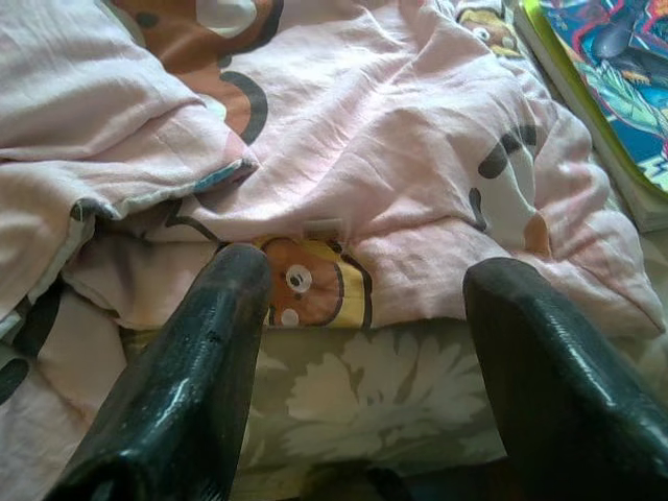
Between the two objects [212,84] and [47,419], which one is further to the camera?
[212,84]

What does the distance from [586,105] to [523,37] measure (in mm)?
82

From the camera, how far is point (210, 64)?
279 millimetres

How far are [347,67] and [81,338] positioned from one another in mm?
224

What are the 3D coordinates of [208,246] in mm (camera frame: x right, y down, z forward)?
(-63, -1, 204)

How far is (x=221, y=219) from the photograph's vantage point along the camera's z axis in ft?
0.662

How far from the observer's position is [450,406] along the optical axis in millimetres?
222

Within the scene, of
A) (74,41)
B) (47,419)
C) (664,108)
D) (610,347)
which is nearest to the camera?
(610,347)

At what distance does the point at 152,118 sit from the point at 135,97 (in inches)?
0.48

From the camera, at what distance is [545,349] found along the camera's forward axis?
6.4 centimetres

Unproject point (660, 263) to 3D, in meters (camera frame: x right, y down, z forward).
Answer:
(0.181, 0.008, 0.230)

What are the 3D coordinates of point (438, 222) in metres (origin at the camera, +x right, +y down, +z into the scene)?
(0.048, -0.013, 0.198)

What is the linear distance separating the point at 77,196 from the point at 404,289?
143 mm

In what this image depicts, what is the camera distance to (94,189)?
17.4 centimetres

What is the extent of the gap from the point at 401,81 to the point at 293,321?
171 mm

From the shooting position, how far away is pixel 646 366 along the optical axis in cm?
22.2

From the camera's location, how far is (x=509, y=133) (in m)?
0.211

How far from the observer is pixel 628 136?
0.253 metres

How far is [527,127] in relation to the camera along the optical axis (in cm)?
22.4

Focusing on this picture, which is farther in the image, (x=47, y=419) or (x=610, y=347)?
(x=47, y=419)

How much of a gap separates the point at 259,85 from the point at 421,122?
0.390 ft

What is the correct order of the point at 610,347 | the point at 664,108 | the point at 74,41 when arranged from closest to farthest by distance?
the point at 610,347 → the point at 74,41 → the point at 664,108

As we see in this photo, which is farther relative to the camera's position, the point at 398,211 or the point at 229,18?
the point at 229,18
